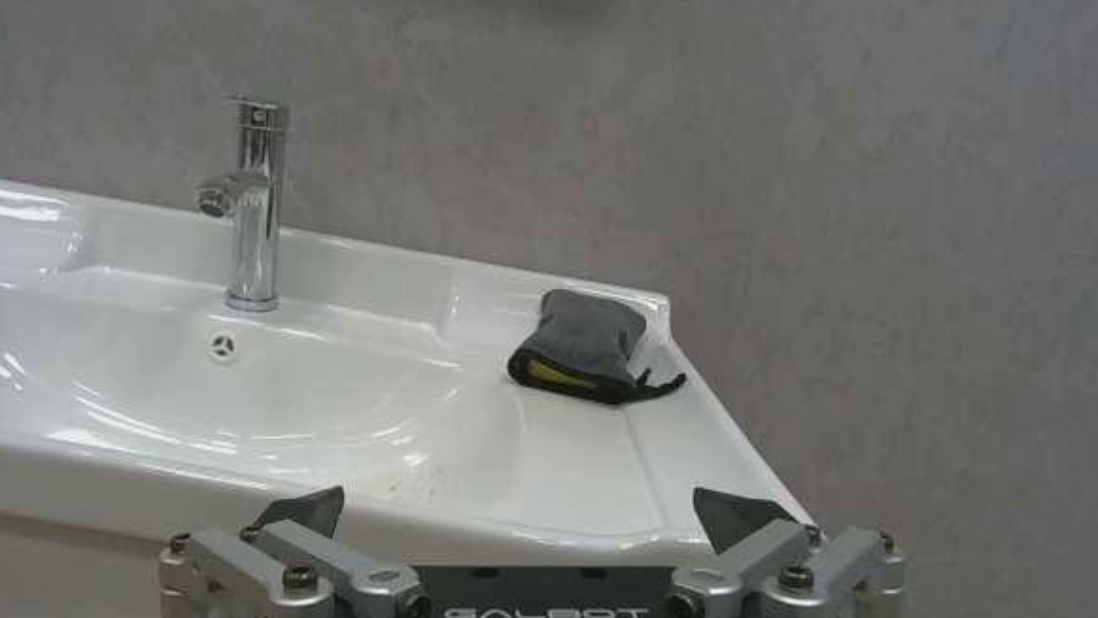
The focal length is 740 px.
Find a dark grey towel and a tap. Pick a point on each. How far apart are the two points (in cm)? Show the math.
Dark grey towel: at (579, 350), depth ≈ 60.2 cm
Tap: at (248, 193), depth ≈ 64.1 cm
Offset in the image plane ≈ 31.3 cm
Depth offset = 64.1 − 60.2 = 3.9 cm
Distance = √(offset in the image plane² + depth offset²) = √(31.3² + 3.9²) = 31.5 cm
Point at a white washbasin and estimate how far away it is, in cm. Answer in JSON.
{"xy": [80, 384], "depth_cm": 64.0}
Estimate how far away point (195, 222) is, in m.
0.741
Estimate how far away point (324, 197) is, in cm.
74.9
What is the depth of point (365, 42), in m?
0.711
